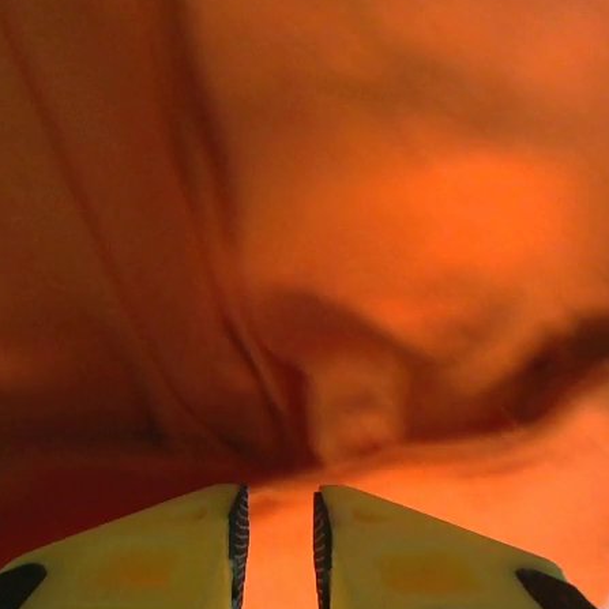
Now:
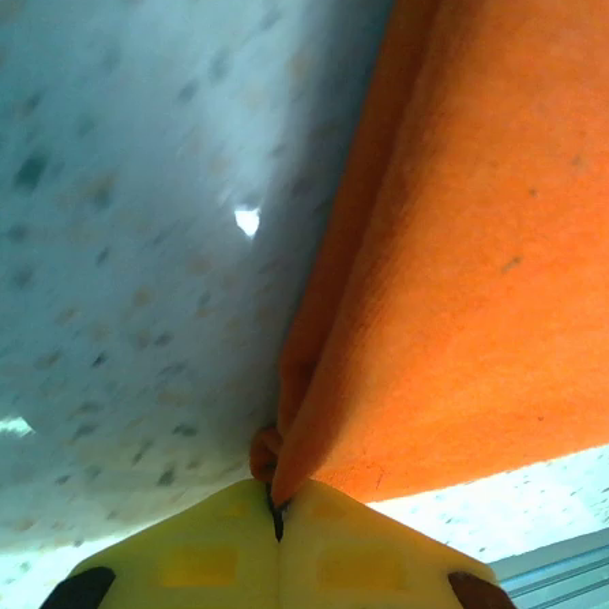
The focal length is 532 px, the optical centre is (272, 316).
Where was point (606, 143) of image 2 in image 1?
out of view
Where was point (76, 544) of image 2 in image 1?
out of view
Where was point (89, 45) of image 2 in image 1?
out of view
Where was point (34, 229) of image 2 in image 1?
out of view
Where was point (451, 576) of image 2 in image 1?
on the gripper
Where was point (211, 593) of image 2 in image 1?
on the gripper
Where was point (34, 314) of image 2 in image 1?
out of view
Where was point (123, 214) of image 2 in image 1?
out of view
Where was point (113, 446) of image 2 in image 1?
out of view
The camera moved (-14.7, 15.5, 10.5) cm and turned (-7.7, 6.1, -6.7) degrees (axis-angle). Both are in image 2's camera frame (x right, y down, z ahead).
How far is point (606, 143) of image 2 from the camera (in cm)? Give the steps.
Same point in image 1: out of view, so can't triangulate
Estimated depth ≈ 7.1 cm
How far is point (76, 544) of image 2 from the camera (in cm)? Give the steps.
Same point in image 1: out of view, so can't triangulate
Estimated depth ≈ 8.8 cm
